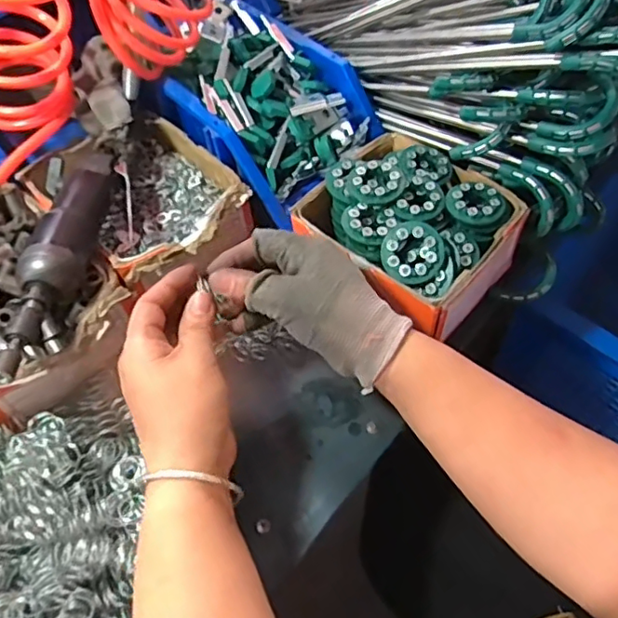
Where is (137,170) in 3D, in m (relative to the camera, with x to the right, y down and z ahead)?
(-0.158, -0.130, 0.540)

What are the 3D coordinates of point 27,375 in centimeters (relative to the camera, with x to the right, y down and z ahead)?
(-18.7, 4.3, 41.1)

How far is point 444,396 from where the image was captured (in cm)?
35.6

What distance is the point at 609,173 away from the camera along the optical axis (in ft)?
2.140

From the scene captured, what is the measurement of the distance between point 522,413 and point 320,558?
66.8cm

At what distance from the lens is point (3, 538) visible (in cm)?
39.4

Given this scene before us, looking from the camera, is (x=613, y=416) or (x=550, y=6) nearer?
(x=550, y=6)

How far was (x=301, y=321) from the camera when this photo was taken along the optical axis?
367 millimetres

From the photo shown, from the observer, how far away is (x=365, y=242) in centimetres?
42.8

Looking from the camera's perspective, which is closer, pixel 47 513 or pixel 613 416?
pixel 47 513

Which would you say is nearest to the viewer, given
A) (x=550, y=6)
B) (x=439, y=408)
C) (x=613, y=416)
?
(x=439, y=408)

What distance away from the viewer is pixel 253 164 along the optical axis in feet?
1.589

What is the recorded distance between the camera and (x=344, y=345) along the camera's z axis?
1.199ft

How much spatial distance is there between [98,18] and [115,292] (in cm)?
21.9

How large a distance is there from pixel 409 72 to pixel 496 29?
0.324ft

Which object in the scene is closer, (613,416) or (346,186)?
(346,186)

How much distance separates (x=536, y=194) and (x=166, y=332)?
305 millimetres

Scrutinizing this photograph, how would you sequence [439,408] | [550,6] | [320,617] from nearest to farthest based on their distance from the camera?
[439,408]
[550,6]
[320,617]

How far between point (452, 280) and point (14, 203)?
14.21 inches

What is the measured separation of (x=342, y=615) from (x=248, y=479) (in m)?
0.587

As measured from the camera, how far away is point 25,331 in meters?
0.387

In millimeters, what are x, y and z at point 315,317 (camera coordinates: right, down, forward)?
(5, 5, 363)

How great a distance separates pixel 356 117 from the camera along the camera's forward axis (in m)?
0.538
